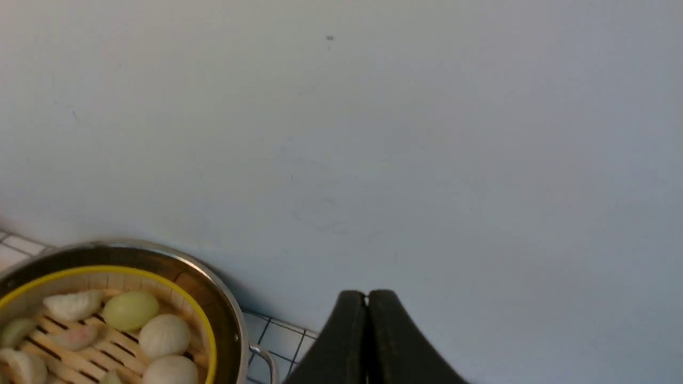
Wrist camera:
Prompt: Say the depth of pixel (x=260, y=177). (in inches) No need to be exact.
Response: About 18 inches.

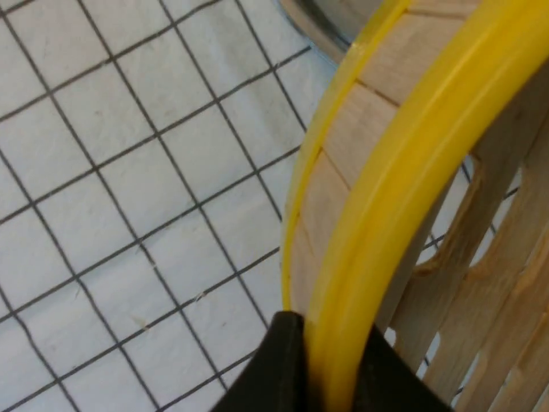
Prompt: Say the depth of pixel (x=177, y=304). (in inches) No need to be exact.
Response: About 12 inches.

